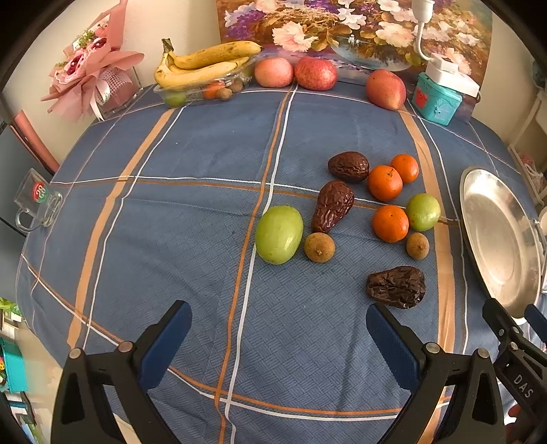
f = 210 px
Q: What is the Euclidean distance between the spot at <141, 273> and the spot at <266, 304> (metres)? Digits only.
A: 0.134
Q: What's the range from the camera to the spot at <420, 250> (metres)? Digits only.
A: 0.161
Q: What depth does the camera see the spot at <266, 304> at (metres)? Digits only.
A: 0.168
